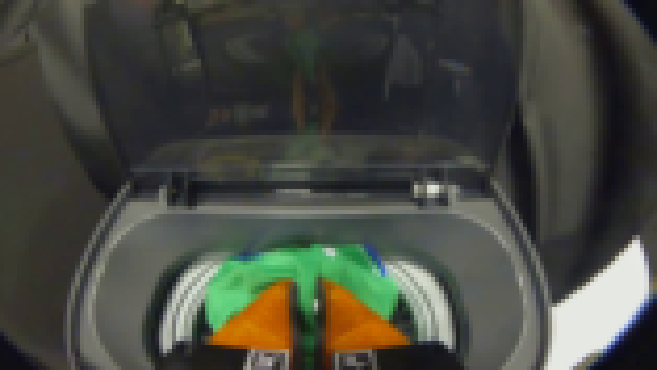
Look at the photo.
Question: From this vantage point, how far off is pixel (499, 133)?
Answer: 18.7 centimetres

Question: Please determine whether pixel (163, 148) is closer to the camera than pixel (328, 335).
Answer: no

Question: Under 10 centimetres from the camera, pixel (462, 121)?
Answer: no

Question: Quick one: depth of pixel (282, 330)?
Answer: 8.8 centimetres

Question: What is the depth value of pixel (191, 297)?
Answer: 19.7 centimetres

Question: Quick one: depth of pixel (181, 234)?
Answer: 20.6 centimetres

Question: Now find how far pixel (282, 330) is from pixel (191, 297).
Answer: 16.3 centimetres

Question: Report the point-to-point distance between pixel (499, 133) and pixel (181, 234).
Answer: 30.2 centimetres

